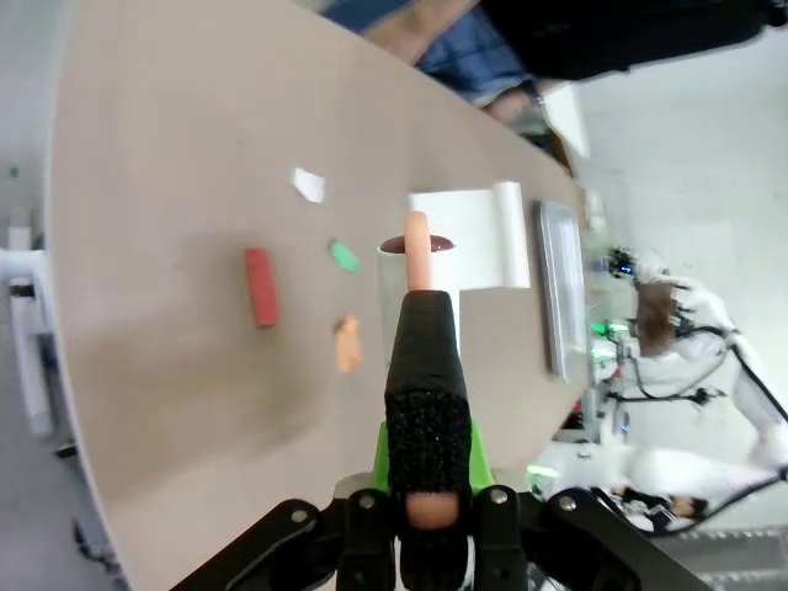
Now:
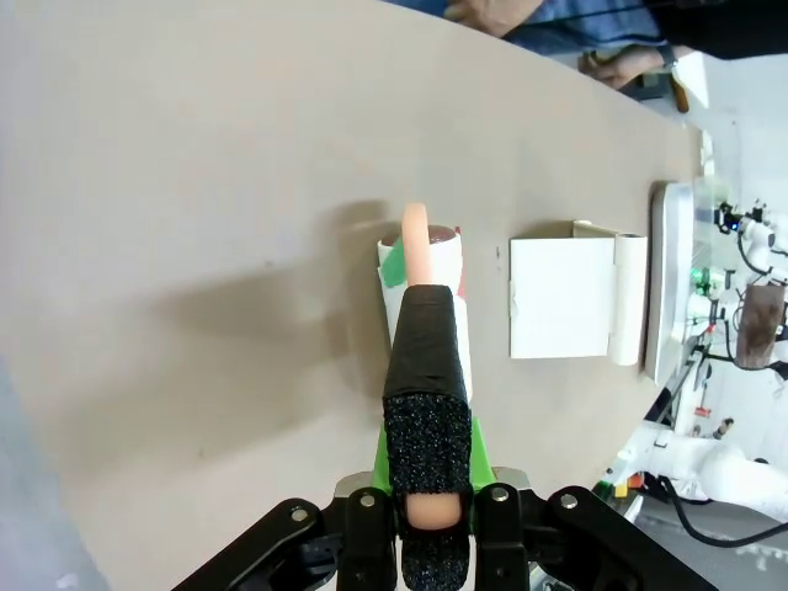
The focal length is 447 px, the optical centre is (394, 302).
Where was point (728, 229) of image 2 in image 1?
[621, 273]
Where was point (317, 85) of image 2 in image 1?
[273, 57]
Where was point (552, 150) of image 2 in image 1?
[437, 147]
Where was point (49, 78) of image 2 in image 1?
out of view
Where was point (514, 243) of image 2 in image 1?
[412, 202]
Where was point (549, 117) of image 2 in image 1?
[433, 122]
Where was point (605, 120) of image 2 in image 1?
[481, 137]
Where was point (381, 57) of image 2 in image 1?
[312, 51]
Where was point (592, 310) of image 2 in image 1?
[483, 251]
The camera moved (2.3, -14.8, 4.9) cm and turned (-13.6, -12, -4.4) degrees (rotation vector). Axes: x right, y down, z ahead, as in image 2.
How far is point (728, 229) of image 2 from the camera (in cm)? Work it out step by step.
In image 1: (621, 273)
Lens distortion: too large to triangulate
Depth ≈ 163.5 cm
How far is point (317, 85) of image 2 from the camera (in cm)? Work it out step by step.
In image 1: (273, 57)
Lens distortion: too large to triangulate
Depth ≈ 20.9 cm
